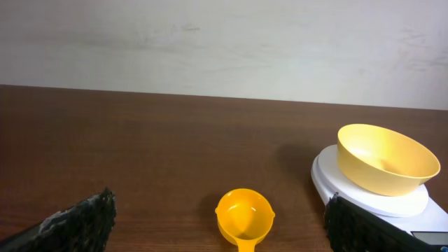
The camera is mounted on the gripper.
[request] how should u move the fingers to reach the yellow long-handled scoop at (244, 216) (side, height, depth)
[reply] Move 26 millimeters right, 152 millimeters down and 132 millimeters forward.
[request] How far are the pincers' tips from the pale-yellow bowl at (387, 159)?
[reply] That's about 351 millimeters.
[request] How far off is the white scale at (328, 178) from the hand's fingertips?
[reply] Approximately 271 millimeters.
